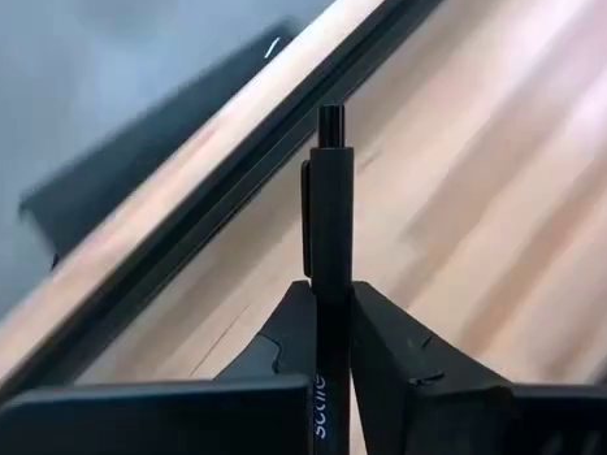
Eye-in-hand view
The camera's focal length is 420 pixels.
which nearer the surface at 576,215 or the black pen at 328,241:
The black pen at 328,241
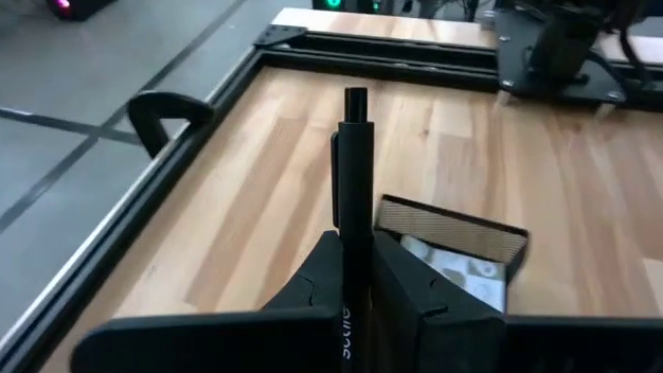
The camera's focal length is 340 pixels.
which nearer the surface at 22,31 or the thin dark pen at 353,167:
The thin dark pen at 353,167
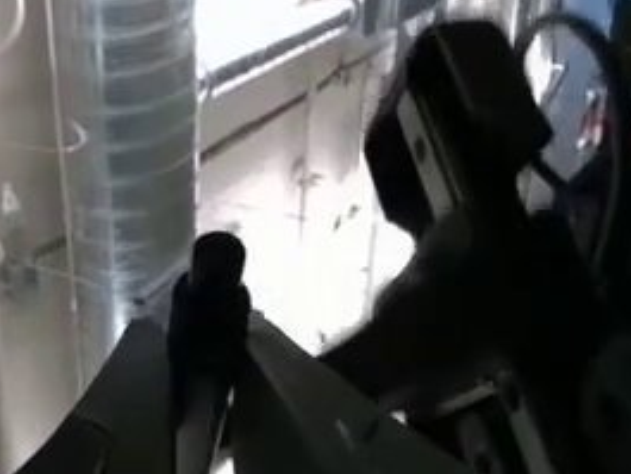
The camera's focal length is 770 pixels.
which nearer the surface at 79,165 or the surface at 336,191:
The surface at 79,165
